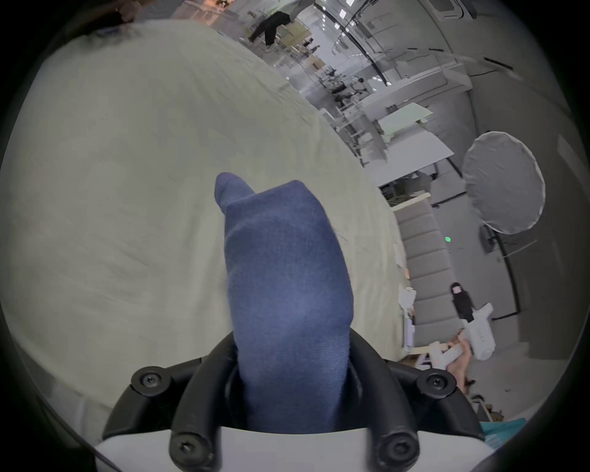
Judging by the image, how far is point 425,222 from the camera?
1120 millimetres

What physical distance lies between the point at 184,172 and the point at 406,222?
4.913 feet

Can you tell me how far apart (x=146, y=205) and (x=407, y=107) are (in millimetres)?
5247

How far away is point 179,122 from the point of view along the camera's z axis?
0.650 feet

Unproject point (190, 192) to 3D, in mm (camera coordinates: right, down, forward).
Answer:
(-133, -57, 193)

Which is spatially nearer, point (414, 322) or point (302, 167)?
point (302, 167)

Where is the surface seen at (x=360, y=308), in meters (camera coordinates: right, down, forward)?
(0.172, 0.190, 0.416)

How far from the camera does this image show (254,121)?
1.128 ft

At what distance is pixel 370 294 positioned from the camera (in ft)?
1.614

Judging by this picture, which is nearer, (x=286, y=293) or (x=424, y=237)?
(x=286, y=293)

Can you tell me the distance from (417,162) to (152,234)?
342.4 cm

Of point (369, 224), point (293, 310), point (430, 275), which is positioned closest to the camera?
point (293, 310)

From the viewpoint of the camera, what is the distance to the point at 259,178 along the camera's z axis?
0.968 ft

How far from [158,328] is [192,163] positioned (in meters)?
0.211

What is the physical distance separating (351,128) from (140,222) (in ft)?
18.859

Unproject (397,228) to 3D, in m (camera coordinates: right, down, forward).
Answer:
(0.833, -0.068, 1.269)

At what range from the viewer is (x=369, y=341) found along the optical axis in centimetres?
40.4

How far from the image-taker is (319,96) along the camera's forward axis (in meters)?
3.641

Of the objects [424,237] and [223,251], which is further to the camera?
[424,237]

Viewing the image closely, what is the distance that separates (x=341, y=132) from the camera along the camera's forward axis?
353.5cm

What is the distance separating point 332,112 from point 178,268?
506.6 cm

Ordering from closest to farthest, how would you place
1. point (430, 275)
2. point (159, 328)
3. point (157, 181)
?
point (159, 328) → point (157, 181) → point (430, 275)

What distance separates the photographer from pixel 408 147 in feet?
8.844
